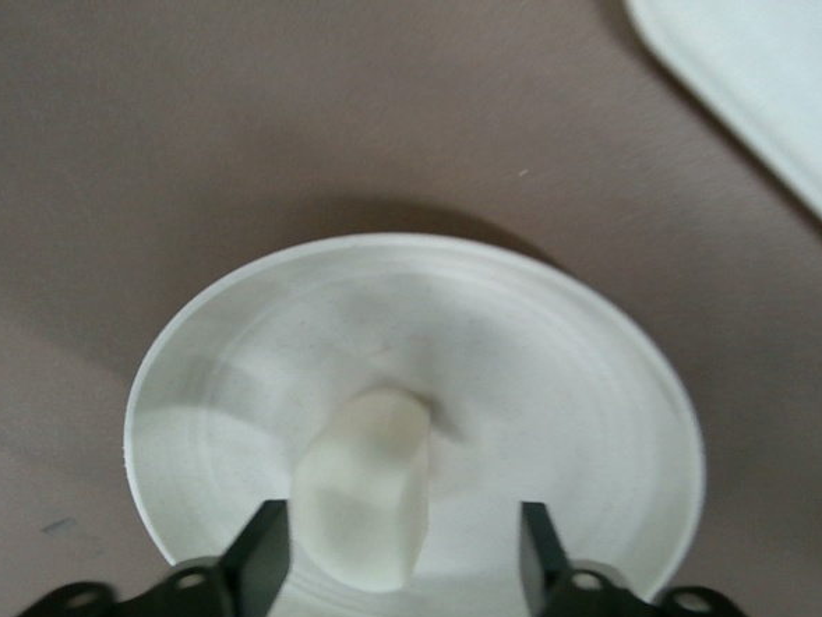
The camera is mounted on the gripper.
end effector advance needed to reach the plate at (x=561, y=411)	0.028 m
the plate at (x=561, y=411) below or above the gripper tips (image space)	above
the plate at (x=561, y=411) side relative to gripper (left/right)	right
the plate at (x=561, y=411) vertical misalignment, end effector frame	0.035 m up
